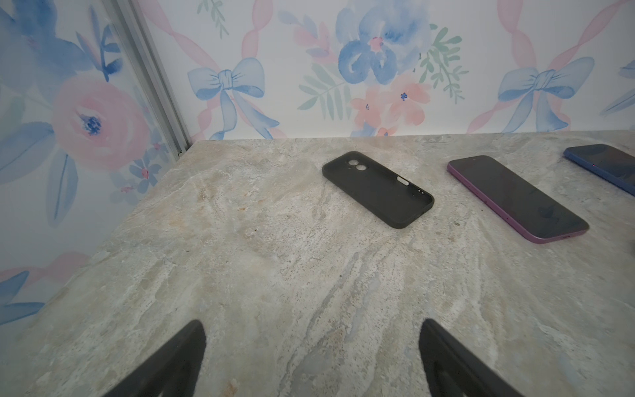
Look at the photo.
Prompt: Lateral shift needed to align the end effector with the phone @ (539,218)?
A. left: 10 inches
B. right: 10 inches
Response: B

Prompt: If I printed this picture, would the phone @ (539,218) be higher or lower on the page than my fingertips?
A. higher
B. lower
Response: A

